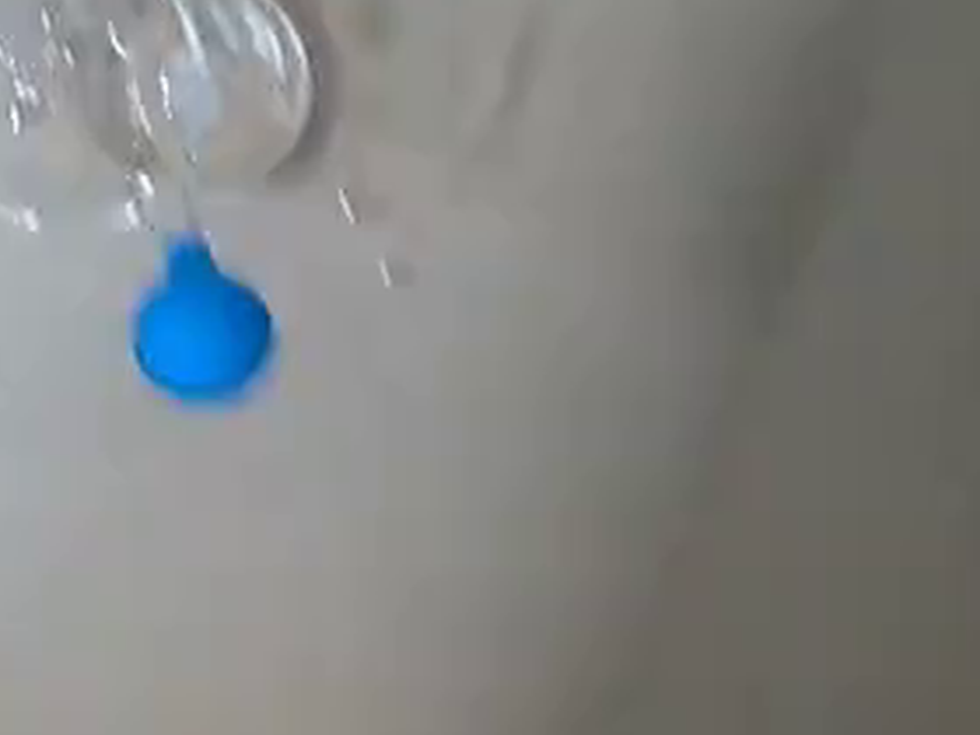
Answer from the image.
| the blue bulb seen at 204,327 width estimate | 3.4cm |
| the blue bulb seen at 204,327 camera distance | 32.3cm |
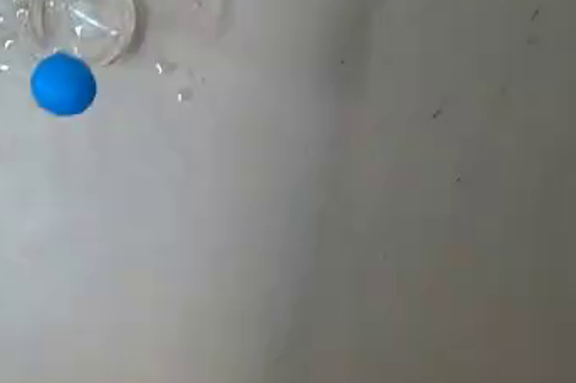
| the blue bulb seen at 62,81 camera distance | 34.6cm |
